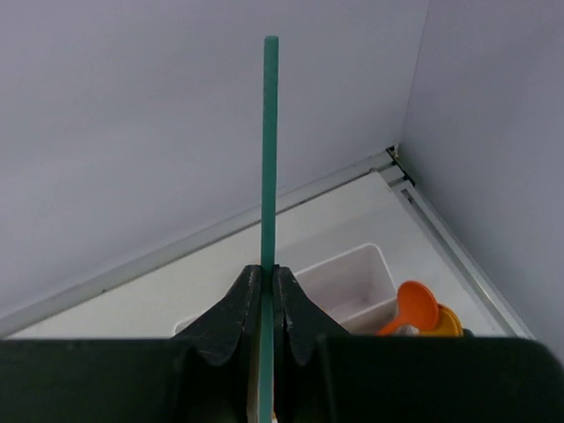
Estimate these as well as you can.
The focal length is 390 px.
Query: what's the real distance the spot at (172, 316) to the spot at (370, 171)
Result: 33.3 centimetres
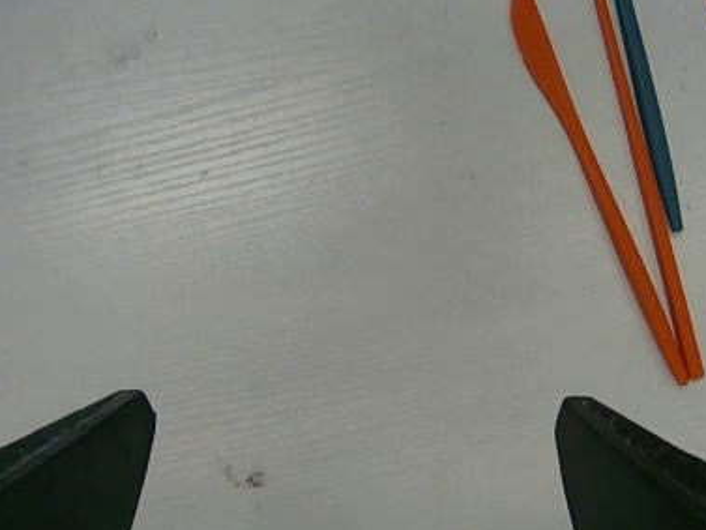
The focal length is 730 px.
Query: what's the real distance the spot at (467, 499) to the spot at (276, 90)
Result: 18.8 centimetres
